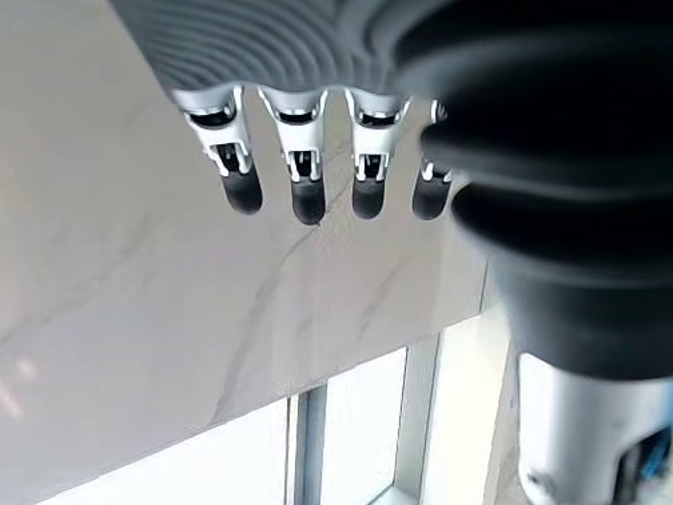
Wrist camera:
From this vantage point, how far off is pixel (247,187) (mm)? approximately 179 millimeters
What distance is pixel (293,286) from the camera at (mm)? approximately 1056 millimeters
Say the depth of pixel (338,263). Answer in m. approximately 1.16 meters
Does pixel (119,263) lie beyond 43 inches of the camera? no
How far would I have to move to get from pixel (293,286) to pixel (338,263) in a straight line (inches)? approximately 6 inches
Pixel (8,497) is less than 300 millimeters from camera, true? no
